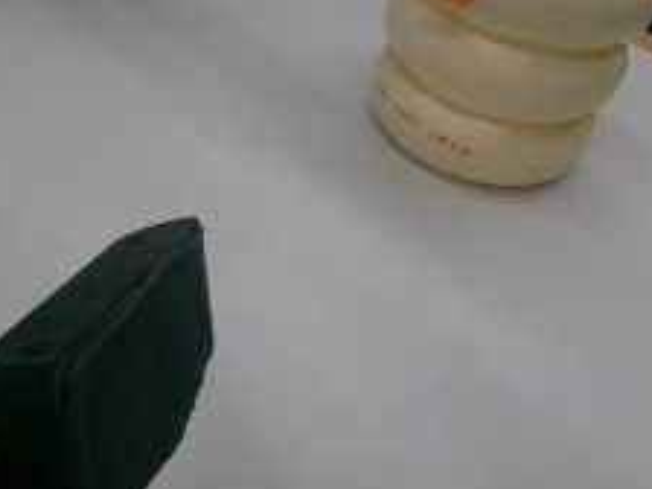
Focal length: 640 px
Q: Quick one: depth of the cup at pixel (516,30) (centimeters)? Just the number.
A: 20.8
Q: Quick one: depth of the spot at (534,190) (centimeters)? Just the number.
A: 26.8
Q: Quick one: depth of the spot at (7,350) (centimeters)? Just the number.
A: 6.5
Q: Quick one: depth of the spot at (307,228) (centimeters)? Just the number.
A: 22.8
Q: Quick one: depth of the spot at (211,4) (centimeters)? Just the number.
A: 34.0
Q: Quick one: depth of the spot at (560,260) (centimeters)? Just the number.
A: 23.7
